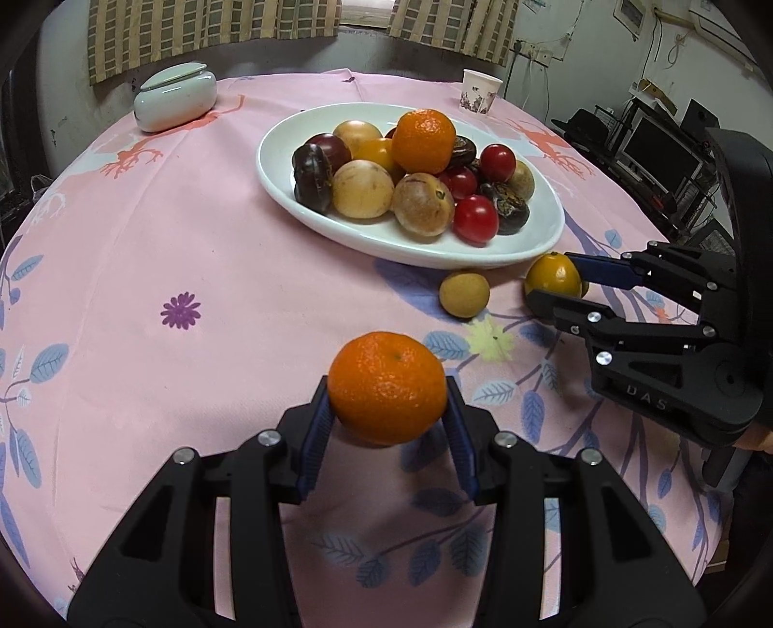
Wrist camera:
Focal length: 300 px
I'm curious how wide the orange mandarin is. No need to be exact. Tell me briefly.
Answer: Around 4 cm across.
Which is further into the scene, the paper cup or the pale lidded ceramic jar? Tell me briefly.
Answer: The paper cup, I'd say.
Compare the depth of the small tan fruit and the orange mandarin; which is closer to the camera? Answer in a sentence.
Answer: It looks like the orange mandarin is nearer.
